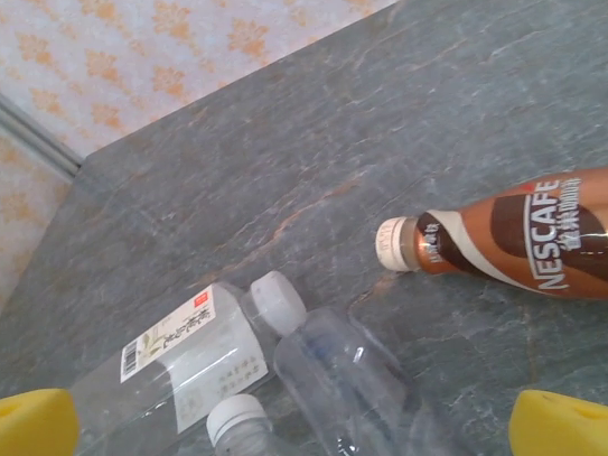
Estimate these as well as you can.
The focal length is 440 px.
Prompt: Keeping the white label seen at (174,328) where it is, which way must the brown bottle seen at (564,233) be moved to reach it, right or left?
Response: Left

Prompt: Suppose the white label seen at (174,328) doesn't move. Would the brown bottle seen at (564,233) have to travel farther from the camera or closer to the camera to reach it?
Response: Farther

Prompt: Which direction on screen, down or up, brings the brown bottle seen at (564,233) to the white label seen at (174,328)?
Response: Down

